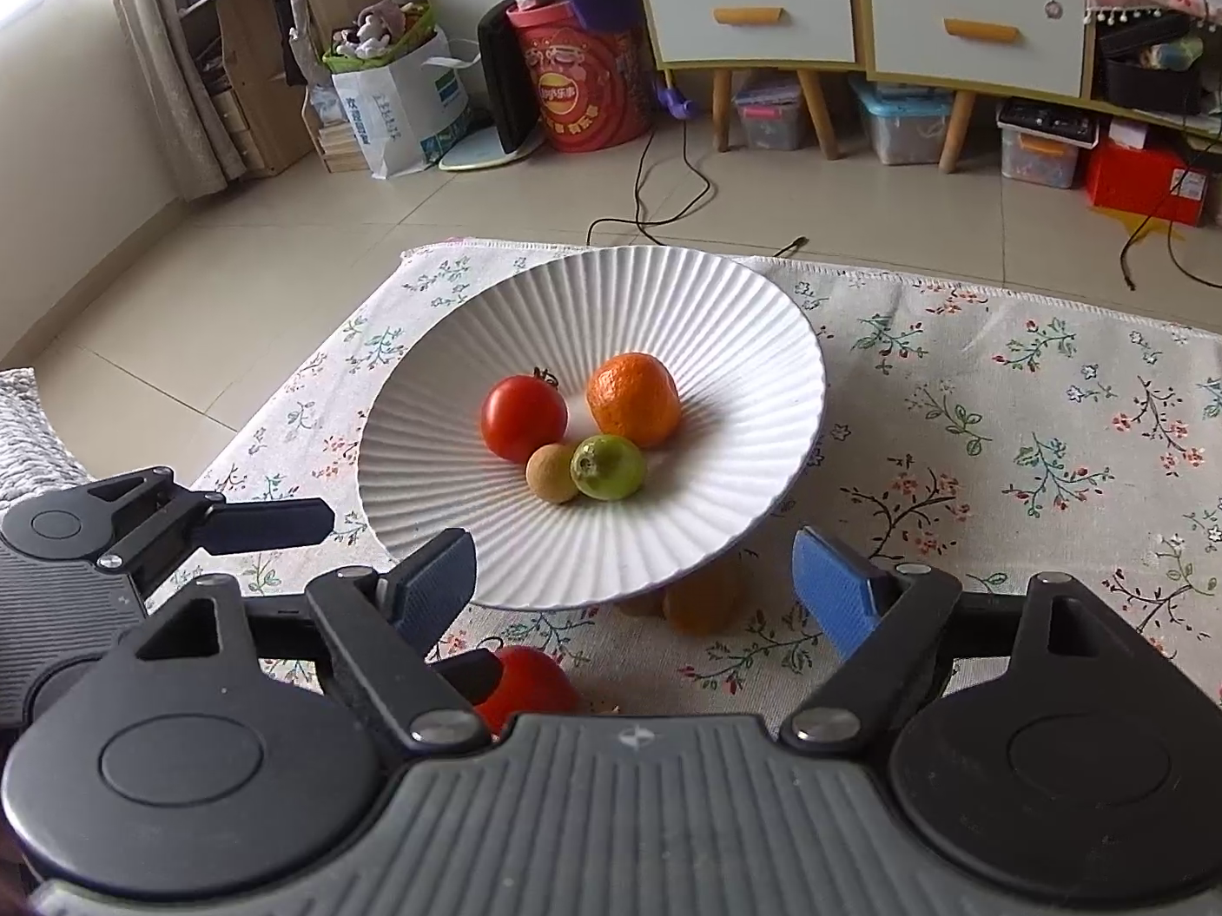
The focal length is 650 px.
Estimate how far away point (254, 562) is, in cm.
29.5
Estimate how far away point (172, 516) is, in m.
0.165
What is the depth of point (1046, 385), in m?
0.269
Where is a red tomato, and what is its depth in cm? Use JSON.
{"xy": [525, 411], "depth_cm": 28.0}
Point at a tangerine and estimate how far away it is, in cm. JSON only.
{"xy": [631, 395], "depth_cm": 26.6}
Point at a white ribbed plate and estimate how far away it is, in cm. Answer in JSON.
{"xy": [743, 356], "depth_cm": 28.8}
